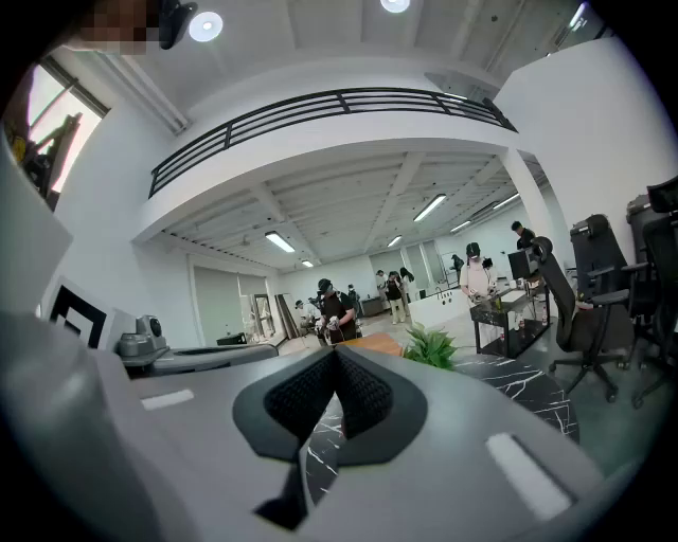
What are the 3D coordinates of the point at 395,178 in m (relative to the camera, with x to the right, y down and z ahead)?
(0.880, -1.419, 2.248)

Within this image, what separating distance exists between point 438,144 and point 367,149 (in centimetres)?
82.8

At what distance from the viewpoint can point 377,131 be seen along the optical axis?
121.4 cm

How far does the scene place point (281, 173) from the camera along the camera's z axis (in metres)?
1.333

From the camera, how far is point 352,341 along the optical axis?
2053 mm

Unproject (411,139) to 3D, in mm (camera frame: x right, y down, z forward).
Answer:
(700, -1261, 1229)

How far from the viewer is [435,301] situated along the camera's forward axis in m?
3.616

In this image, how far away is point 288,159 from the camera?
1207 mm

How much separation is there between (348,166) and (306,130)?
0.730 metres

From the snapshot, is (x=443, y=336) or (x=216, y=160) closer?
(x=443, y=336)

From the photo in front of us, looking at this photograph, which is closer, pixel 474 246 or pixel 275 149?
pixel 275 149

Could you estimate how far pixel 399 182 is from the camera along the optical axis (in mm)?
2224

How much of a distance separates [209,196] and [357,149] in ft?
4.992

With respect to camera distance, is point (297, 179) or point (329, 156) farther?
point (297, 179)

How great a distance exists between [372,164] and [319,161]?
2.891 feet

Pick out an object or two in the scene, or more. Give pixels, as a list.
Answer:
- veined table (530, 392)

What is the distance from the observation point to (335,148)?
48.32 inches

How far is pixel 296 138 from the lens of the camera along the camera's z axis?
3.943 feet
